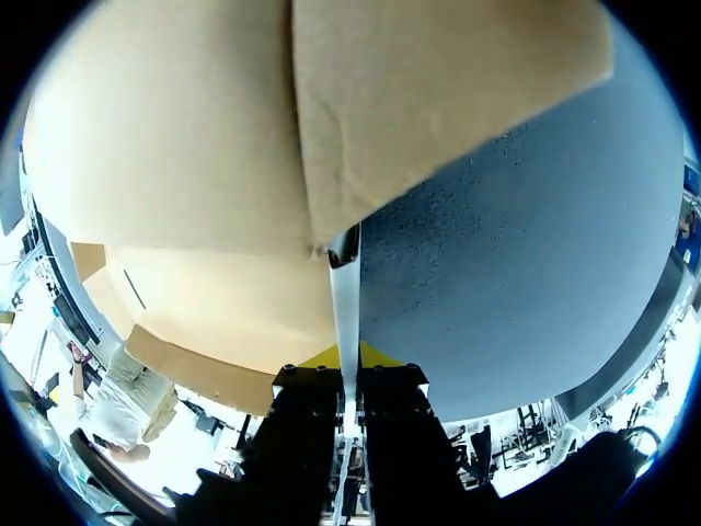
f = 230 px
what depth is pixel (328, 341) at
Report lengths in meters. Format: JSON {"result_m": 0.129}
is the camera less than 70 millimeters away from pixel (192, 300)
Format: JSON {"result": false}
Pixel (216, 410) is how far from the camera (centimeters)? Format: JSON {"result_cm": 336.1}
